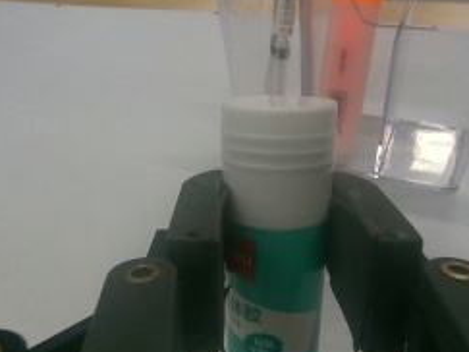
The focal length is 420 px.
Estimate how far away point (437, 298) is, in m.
0.068
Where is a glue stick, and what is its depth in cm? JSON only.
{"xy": [276, 132], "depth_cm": 8.8}
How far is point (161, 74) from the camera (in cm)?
34.1
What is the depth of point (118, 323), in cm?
6.1
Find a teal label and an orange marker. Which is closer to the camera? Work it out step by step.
Teal label: at (273, 258), depth ≈ 9.6 cm
Orange marker: at (350, 33), depth ≈ 18.0 cm
Compare the depths: 9.6 < 18.0
Answer: teal label
